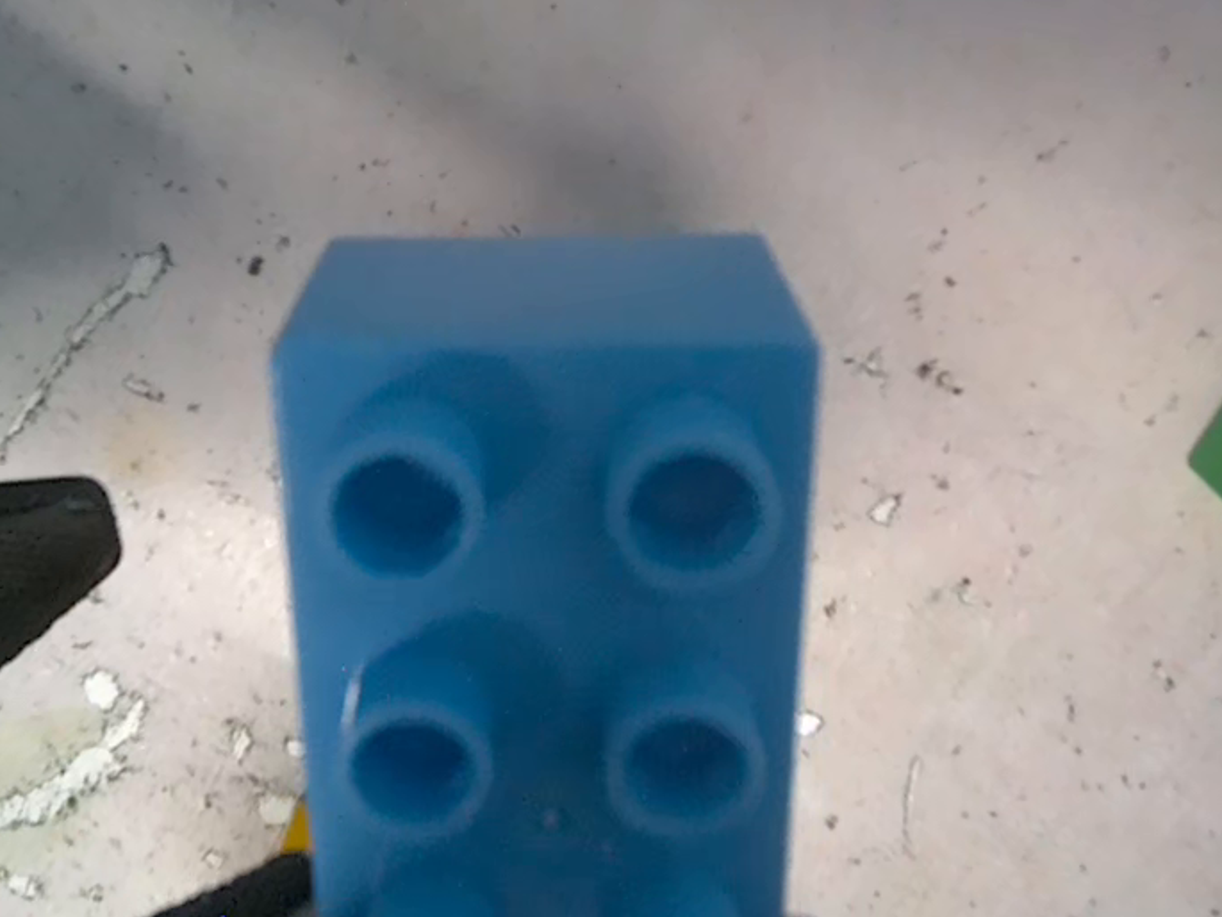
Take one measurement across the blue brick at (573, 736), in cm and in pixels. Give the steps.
Real size: about 3.3 cm
Opposite edges: (302, 739), (798, 734)
Size in the image = sqrt((798 - 302)^2 + (739 - 734)^2) = 496 px
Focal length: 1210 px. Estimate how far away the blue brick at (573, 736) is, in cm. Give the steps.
Depth = focal length * real size / size in the image = 1210 * 3.3 / 496 = 8.1 cm
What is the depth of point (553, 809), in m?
0.082
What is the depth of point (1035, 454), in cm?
17.3
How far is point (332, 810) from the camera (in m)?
0.082
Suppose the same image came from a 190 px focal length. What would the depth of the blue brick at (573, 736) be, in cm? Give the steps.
Depth = focal length * real size / size in the image = 190 * 3.3 / 496 = 1.3 cm
